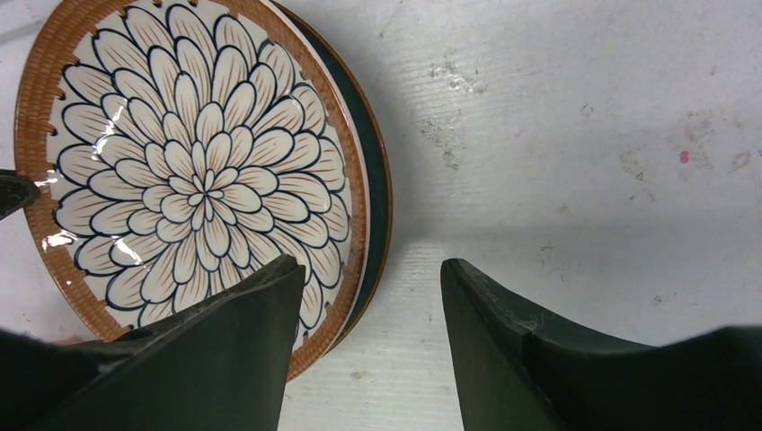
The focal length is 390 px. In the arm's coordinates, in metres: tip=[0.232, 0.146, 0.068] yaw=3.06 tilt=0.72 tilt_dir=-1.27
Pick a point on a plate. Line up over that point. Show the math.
Plate: pixel (189, 148)
Spot straight below the gripper: (380, 252)
Gap right in the image ≈ -0.114 m
Gap up in the image ≈ 0.040 m
Image right, in the arm's axes = (cos(yaw), sin(yaw)) = (cos(3.06), sin(3.06)) = (-0.997, 0.082)
Image up, in the arm's axes = (-sin(yaw), cos(yaw)) = (-0.082, -0.997)
Move = gap right × image right + gap up × image up = -0.114 × (-0.997, 0.082) + 0.040 × (-0.082, -0.997) = (0.110, -0.049) m
Target = tip + move = (0.232, 0.146) + (0.110, -0.049) = (0.342, 0.097) m
Distance to move = √(0.110² + (-0.049)²) = 0.120 m
Lined up already (within 0.02 m)? 0.120 ≥ 0.02, so no
